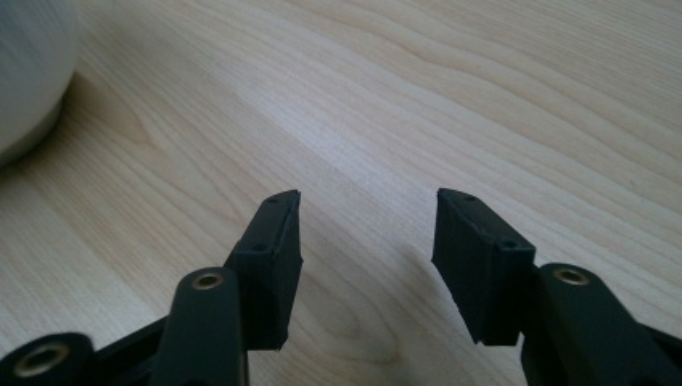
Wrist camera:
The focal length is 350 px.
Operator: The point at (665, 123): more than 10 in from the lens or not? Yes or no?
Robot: no
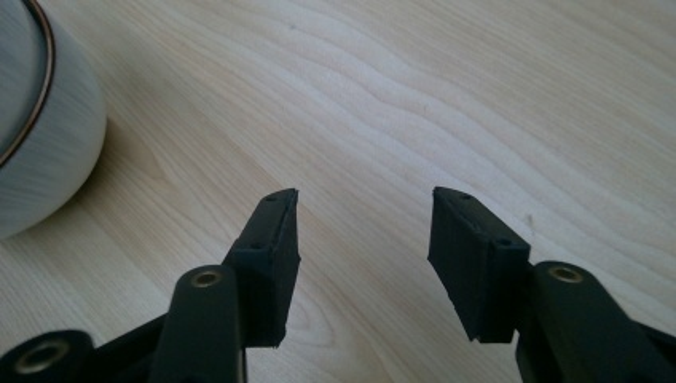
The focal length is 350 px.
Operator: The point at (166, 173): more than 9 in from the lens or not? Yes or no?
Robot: no
